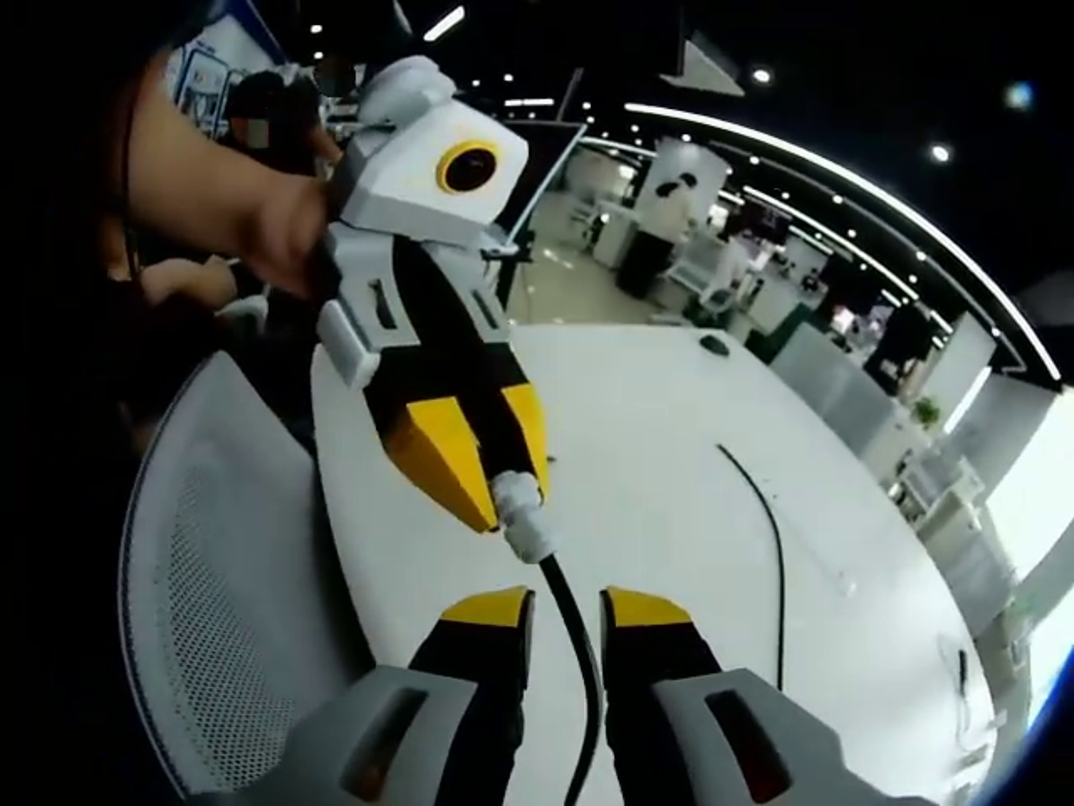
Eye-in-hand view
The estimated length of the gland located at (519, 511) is 3.3 centimeters.
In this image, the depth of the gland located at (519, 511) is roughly 11.5 centimeters.
